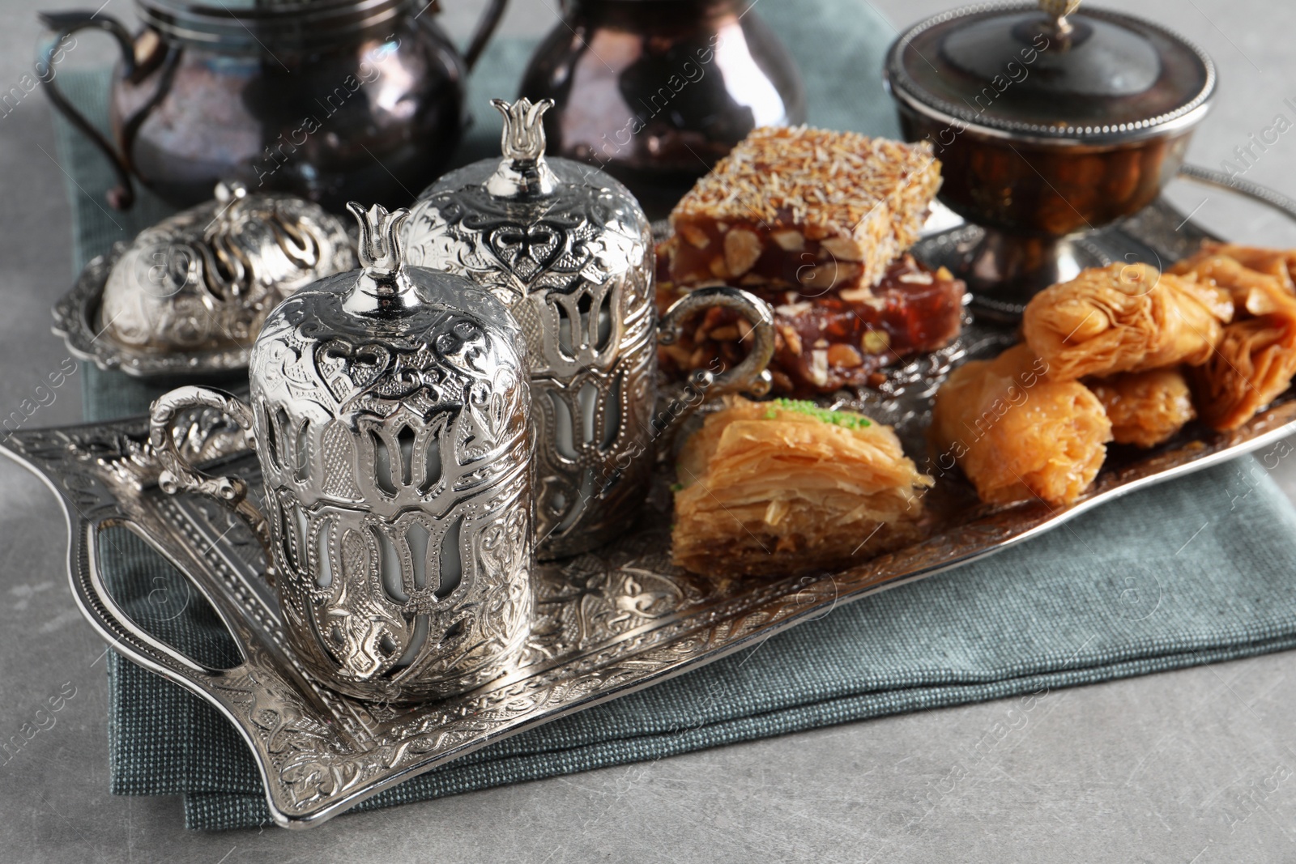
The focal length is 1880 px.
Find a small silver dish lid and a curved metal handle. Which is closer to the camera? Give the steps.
Small silver dish lid: pixel (201, 283), depth ~ 50.8 cm
Curved metal handle: pixel (68, 110), depth ~ 56.6 cm
Depths: 50.8 < 56.6
Closer to the camera: small silver dish lid
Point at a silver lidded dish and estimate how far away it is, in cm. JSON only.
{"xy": [384, 475], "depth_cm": 38.2}
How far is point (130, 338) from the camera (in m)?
0.51
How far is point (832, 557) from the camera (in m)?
0.45
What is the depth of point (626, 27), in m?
0.57
